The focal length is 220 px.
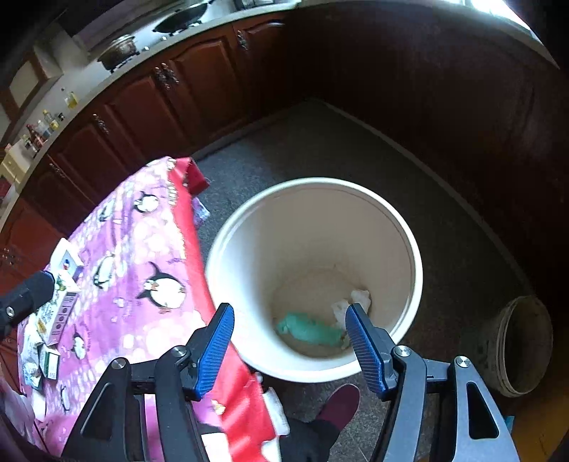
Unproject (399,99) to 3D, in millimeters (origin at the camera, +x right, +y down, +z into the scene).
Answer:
(484, -650, 672)

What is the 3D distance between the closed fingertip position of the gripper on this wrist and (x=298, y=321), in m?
0.33

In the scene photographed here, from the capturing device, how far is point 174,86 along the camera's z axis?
2.522 feet

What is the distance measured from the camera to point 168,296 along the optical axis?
0.17 m

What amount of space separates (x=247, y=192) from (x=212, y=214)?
19.1 cm

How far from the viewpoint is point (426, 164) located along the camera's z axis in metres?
0.78

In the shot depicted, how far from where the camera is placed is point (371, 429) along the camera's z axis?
0.45 m

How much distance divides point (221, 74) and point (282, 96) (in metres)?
0.42

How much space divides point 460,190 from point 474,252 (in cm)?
26.2

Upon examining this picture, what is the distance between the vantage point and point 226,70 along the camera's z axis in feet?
2.72

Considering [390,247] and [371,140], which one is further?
[371,140]

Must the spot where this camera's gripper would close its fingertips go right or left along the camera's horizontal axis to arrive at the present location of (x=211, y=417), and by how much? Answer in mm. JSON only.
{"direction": "left", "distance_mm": 49}

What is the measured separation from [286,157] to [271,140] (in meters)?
0.21

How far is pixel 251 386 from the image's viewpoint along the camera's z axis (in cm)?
16.1

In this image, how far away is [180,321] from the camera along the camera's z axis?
0.16 meters

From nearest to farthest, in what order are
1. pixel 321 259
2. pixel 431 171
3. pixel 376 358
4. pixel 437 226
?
pixel 376 358
pixel 321 259
pixel 437 226
pixel 431 171

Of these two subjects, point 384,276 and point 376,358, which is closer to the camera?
point 376,358

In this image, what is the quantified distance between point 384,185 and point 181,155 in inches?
43.95

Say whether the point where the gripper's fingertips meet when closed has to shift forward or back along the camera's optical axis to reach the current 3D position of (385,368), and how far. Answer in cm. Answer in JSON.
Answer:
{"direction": "back", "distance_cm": 6.5}

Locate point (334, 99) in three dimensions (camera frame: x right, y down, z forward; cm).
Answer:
(29.7, -93.0, 107.8)

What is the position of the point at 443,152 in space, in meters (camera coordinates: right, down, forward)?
(0.632, -0.398, 0.643)

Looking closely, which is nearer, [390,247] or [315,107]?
[390,247]

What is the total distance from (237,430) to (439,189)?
103.3 centimetres

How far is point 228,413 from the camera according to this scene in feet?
0.39

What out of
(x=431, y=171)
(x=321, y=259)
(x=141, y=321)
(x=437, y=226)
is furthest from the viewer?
(x=431, y=171)

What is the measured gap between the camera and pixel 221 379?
14.8cm

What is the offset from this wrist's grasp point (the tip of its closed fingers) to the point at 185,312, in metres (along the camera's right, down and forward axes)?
(-0.086, 0.015, 0.039)
